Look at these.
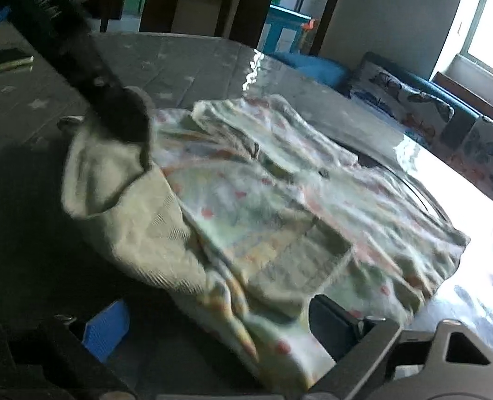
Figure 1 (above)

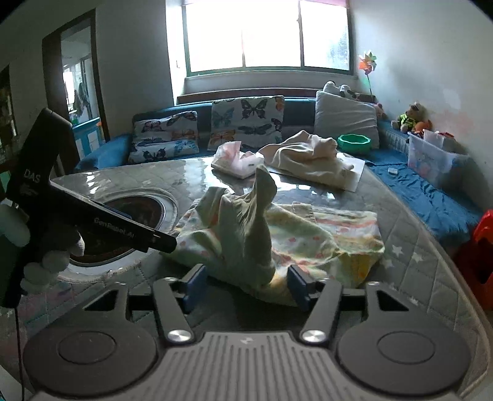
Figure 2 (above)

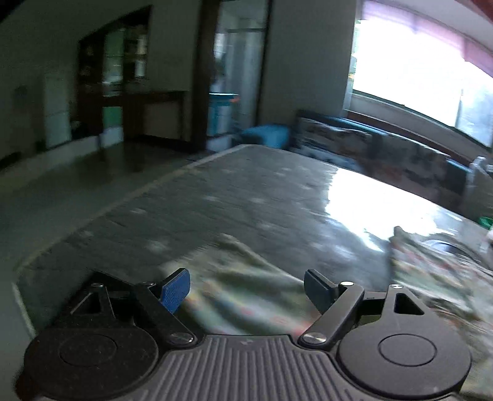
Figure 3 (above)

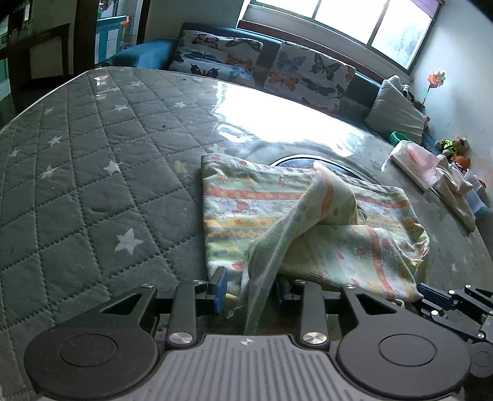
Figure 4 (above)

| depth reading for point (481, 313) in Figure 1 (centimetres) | 25.4 |
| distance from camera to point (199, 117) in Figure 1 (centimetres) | 36.5 |
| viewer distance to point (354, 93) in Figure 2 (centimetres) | 176.1 |
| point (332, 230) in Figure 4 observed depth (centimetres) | 18.4 |
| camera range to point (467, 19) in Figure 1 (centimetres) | 184.6 |
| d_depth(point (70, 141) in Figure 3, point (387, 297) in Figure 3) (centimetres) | 296.0 |
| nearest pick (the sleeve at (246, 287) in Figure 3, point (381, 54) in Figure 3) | sleeve at (246, 287) in Figure 3 |
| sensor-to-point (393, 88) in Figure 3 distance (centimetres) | 192.3 |
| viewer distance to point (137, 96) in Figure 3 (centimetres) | 216.1 |
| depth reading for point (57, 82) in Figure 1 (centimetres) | 37.0 |
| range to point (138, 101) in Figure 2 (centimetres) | 183.5 |
